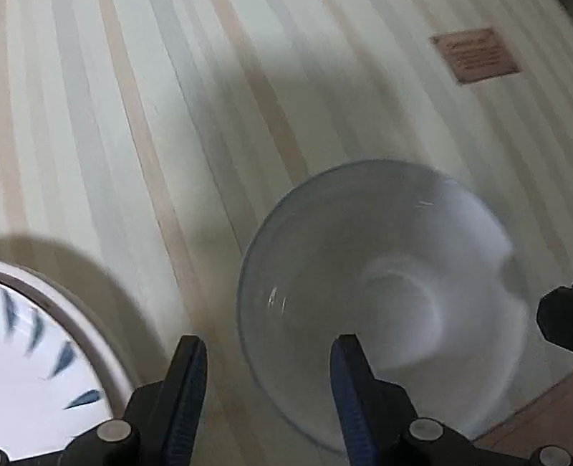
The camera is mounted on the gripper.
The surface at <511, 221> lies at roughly 11.2 inches from the camera.
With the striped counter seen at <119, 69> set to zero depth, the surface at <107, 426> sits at -8.0 inches.
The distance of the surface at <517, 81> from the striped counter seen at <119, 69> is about 12.3 inches.
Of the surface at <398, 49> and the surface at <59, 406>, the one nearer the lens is the surface at <59, 406>.
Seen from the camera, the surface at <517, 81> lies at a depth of 12.5 inches.
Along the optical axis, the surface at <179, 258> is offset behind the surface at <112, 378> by 2.2 inches.
